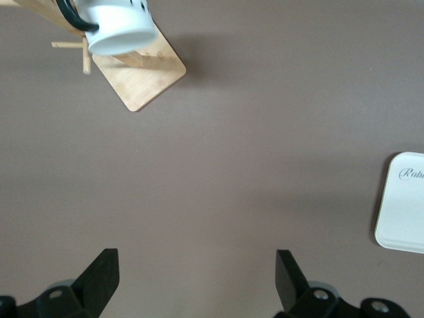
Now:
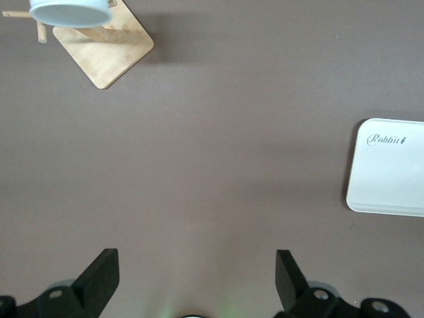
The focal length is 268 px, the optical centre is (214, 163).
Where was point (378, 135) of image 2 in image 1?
[411, 170]
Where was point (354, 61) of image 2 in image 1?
[387, 93]
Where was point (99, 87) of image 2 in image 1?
[131, 110]
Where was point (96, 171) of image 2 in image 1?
[123, 190]
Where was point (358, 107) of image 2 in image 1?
[390, 139]
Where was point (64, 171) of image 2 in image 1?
[92, 189]
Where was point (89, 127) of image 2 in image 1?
[118, 147]
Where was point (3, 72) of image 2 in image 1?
[44, 93]
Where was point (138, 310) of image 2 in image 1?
out of view
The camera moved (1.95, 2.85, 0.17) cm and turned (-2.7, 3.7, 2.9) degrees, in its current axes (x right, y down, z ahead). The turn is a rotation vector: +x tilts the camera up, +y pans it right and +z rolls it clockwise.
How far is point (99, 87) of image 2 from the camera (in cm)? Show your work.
In image 1: (131, 110)
Lens distortion: small
Without the rotation = (131, 110) rotated by (2.7, -3.7, -2.9) degrees = (108, 100)
Parallax in y = 100 - 87 = 13 px
Pixels from centre = 100 - 163 = -63 px
Depth = (focal length * move down - pixels from centre * move ahead) / parallax = (268 * 2.85 - (-63) * 0.17) / 13 = (763.8 - (-10.71)) / 13 = 774.51 / 13 = 59.6 cm
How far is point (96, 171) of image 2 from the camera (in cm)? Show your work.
In image 1: (123, 190)
Lens distortion: small
Without the rotation = (123, 190) rotated by (2.7, -3.7, -2.9) degrees = (105, 183)
Parallax in y = 183 - 171 = 12 px
Pixels from centre = 183 - 163 = 20 px
Depth = (focal length * move down - pixels from centre * move ahead) / parallax = (268 * 2.85 - 20 * 0.17) / 12 = (763.8 - 3.4) / 12 = 760.4 / 12 = 63.4 cm
